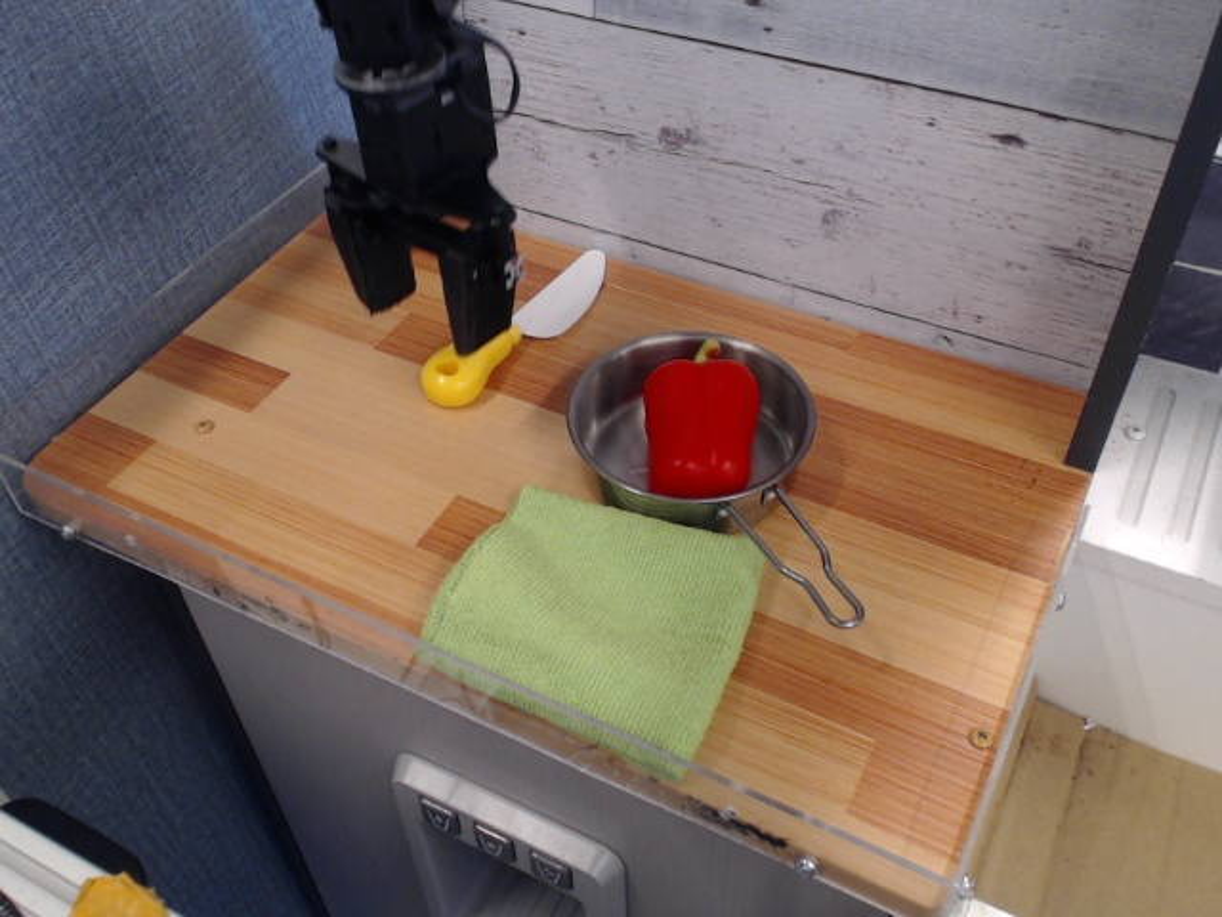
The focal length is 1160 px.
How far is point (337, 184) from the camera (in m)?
0.470
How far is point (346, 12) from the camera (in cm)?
38.8
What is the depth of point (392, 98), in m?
0.402
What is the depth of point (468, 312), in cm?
44.0
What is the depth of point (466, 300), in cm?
43.5
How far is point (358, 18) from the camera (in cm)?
38.9
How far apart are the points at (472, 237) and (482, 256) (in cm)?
0.8
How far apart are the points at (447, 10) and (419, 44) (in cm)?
1.7
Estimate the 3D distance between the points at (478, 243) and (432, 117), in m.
0.047
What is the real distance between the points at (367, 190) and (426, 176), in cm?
4.9
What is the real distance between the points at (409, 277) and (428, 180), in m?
0.077
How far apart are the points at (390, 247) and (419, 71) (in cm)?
9.8
